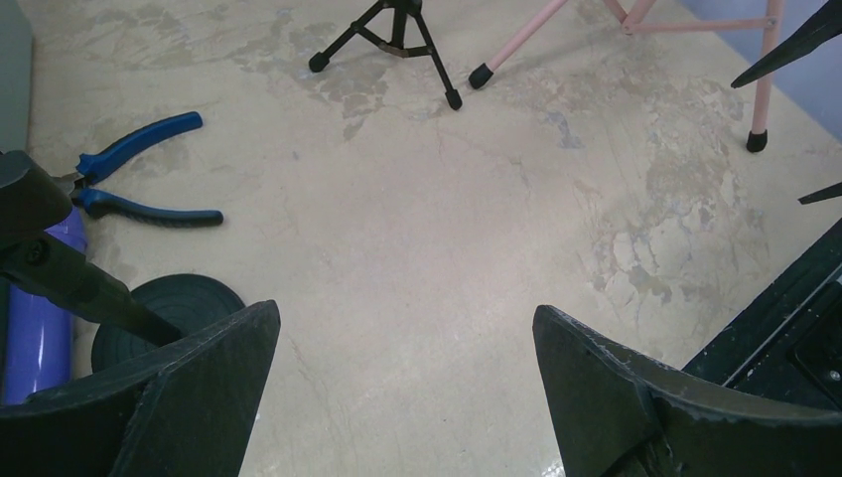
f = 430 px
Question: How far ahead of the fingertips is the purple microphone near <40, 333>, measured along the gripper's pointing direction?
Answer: 6.4 centimetres.

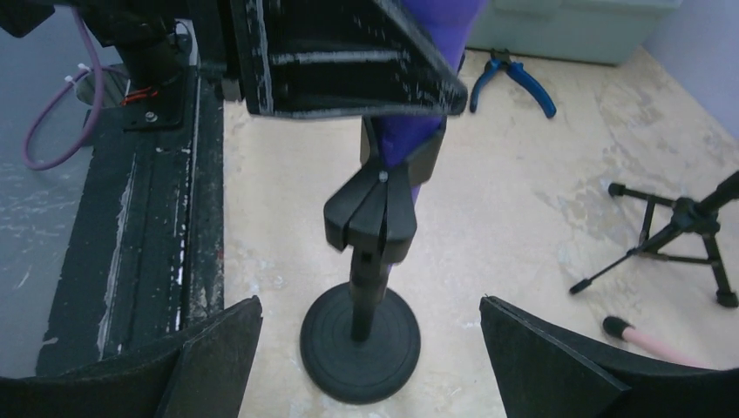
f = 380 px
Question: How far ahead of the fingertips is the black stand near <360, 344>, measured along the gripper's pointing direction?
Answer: 8.6 centimetres.

